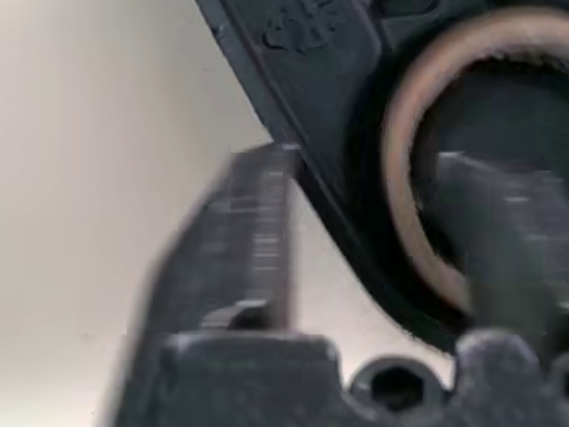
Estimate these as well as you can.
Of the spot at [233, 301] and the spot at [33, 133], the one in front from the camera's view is the spot at [233, 301].
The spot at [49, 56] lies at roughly 155 millimetres from the camera.
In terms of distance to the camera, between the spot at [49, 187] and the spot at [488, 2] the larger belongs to the spot at [49, 187].
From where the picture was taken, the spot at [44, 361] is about 158 millimetres away.
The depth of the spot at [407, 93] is 109 millimetres.
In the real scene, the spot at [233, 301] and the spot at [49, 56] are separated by 110 millimetres, point to point.
